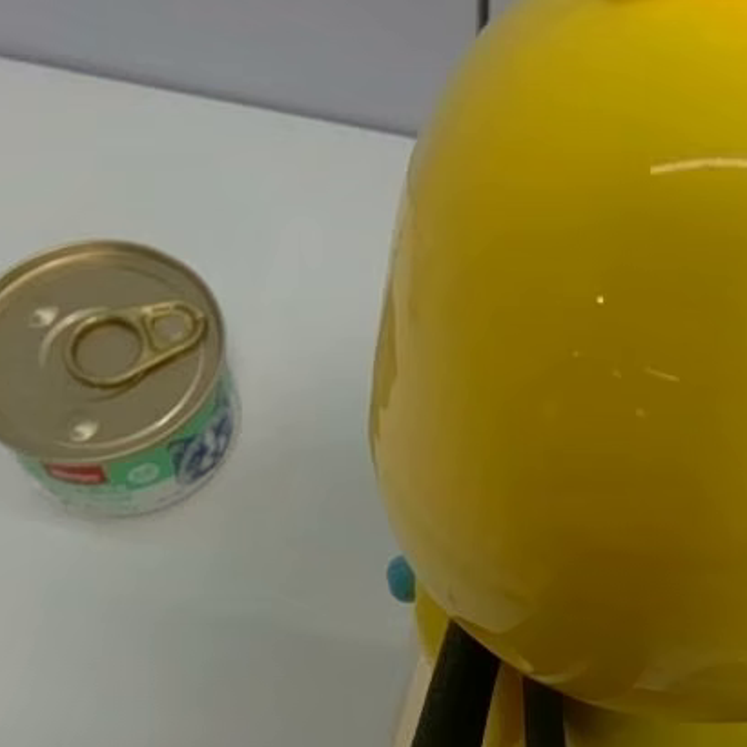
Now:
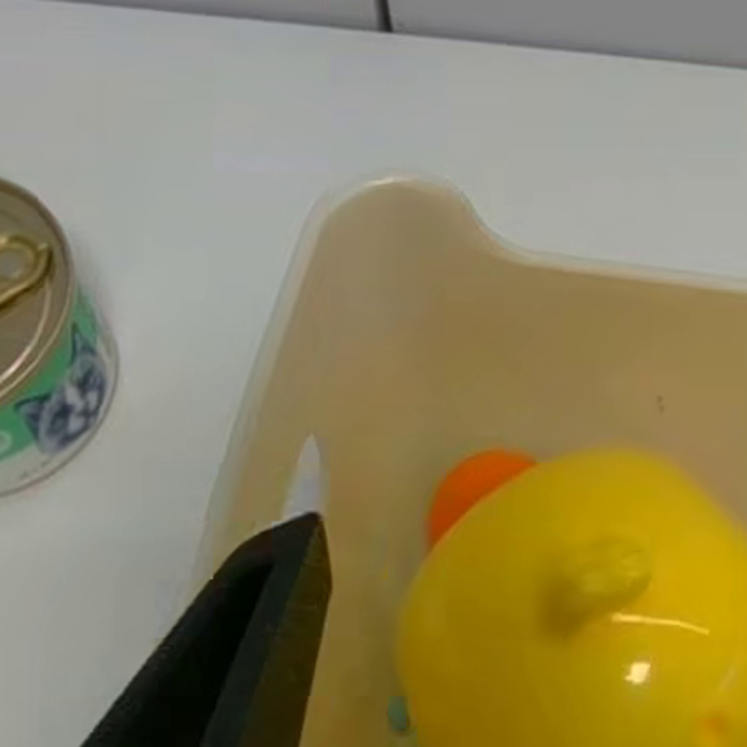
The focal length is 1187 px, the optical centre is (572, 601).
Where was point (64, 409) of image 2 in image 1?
[202, 449]
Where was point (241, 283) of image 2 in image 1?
[347, 354]
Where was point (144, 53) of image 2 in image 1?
[276, 150]
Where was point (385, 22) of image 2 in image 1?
hidden
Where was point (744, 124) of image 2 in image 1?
out of view
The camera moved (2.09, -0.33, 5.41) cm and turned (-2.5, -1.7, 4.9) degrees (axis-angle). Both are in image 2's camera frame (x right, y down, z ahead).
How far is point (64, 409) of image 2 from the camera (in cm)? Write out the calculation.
Match in image 1: (202, 449)
Lens distortion: small
Corrected for the turn = (202, 449) rotated by (2.5, 1.7, -4.9) degrees = (224, 428)
Shift in x = 224 - 64 = 160 px
Pixels from centre = 224 - 572 = -348 px
Depth = (focal length × move right - pixels from centre × move ahead) / shift = (1187 × 2.09 - (-348) × 5.41) / 160 = (2480.83 - (-1882.68)) / 160 = 4363.51 / 160 = 27.3 cm
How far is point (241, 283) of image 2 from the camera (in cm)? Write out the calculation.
Match in image 1: (347, 354)
Lens distortion: small
Corrected for the turn = (347, 354) rotated by (2.5, 1.7, -4.9) degrees = (359, 320)
Shift in x = 359 - 241 = 118 px
Pixels from centre = 359 - 572 = -213 px
Depth = (focal length × move right - pixels from centre × move ahead) / shift = (1187 × 2.09 - (-213) × 5.41) / 118 = (2480.83 - (-1152.33)) / 118 = 3633.16 / 118 = 30.8 cm
